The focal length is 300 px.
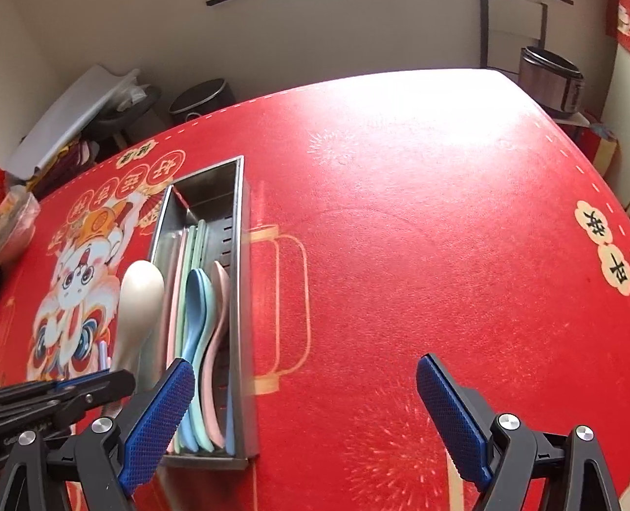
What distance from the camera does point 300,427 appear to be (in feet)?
0.590

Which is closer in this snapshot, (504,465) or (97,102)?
(504,465)

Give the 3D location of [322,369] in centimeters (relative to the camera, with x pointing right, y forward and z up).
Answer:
(0.6, 20.1, -7.9)

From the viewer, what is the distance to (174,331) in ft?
0.784

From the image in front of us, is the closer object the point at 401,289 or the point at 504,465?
the point at 504,465

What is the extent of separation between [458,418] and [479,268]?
174mm

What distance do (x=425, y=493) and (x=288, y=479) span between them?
0.092 meters

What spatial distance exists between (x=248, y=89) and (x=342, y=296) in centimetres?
115.1

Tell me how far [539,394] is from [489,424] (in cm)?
14.5

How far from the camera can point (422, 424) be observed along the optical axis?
165 mm

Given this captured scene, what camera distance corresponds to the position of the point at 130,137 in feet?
3.377

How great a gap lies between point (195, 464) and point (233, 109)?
1.680 ft

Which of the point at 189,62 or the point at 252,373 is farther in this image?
the point at 189,62

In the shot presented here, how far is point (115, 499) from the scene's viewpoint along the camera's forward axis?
3.7 centimetres

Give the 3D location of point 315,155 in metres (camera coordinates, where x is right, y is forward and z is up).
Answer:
(0.001, 0.338, 0.116)

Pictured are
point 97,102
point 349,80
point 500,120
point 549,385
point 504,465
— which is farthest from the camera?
point 97,102

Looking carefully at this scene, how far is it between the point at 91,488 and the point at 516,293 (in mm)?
266

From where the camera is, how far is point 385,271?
23.5 centimetres

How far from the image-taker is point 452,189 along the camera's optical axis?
0.270 meters

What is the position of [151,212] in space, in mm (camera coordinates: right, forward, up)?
(-214, 354, 61)

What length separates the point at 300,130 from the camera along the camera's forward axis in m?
0.378

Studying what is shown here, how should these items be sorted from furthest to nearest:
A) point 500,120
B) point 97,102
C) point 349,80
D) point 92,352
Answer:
point 97,102 → point 349,80 → point 500,120 → point 92,352

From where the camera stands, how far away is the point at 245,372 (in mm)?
184
